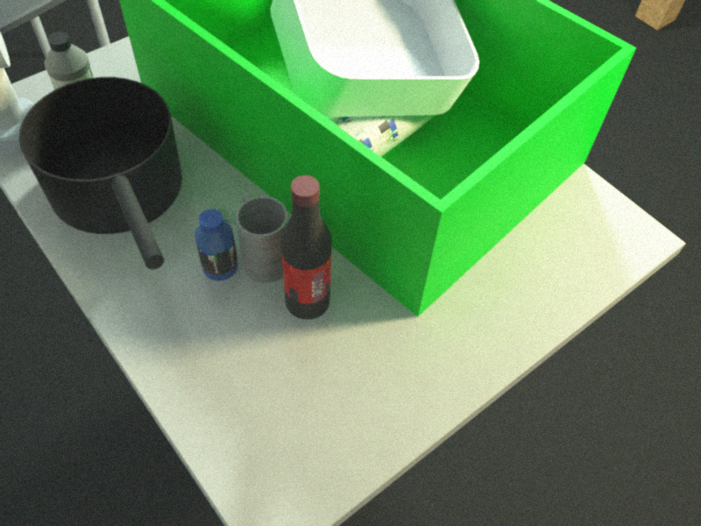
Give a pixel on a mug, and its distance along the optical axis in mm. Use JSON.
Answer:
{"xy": [261, 246], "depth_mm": 887}

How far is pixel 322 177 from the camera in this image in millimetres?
895

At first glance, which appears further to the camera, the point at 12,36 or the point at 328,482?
the point at 12,36

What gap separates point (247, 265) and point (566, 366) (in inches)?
42.88

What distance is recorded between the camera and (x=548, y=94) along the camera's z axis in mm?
1060

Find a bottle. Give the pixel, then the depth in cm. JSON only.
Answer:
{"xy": [306, 253], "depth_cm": 80.6}

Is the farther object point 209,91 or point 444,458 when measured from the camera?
point 444,458

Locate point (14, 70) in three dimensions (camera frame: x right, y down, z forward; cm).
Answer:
(-109.7, -62.8, 229.4)

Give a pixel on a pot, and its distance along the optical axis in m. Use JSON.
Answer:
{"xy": [102, 146], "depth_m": 1.080}

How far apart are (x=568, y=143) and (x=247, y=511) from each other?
63.0 cm

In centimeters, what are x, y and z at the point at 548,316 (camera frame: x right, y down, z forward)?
(26.6, 7.1, 94.1)

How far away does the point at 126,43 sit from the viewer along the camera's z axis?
122.9 centimetres

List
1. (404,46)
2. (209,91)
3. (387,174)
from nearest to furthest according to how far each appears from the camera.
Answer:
(387,174) → (209,91) → (404,46)

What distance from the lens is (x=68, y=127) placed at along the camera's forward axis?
3.415 ft

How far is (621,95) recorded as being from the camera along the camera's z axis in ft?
7.67

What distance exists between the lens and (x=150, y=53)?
3.439 ft

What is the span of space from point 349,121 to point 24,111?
501 mm

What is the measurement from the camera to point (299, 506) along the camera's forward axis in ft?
2.58

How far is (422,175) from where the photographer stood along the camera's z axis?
1.07 metres

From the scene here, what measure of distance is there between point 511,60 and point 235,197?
468 mm
